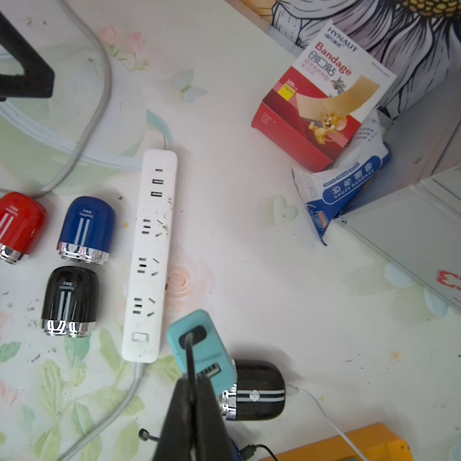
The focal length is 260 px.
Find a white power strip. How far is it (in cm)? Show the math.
Pixel: (151, 255)
Endpoints: (132, 254), (168, 258)
Size in pixels = √((168 - 132)² + (258 - 254)²) = 36 px
Physical size ≈ 4.1 cm
Depth = focal length · physical size / size in pixels = 260 · 4.1 / 36 = 29.6 cm
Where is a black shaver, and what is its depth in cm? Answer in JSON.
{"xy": [255, 388], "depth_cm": 27.0}
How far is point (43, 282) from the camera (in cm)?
30.6
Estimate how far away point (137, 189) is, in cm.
32.2
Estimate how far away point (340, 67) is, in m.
0.300
